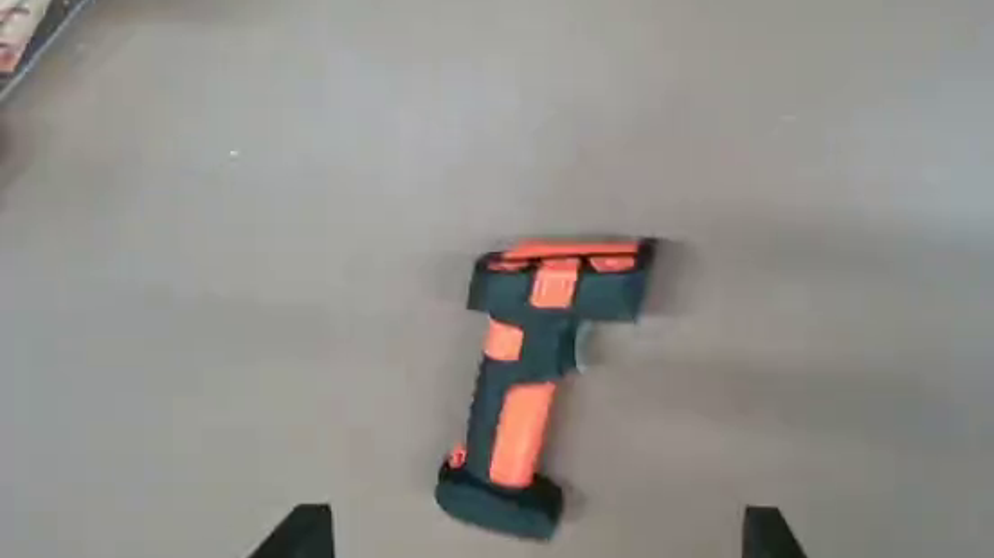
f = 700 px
Input: remaining end effector advance to the scanner seen at (526, 384), in cm?
Output: around 25.1 cm
Input: Horizontal alignment with the scanner seen at (526, 384) requires moving which way, left or right?
Output: left
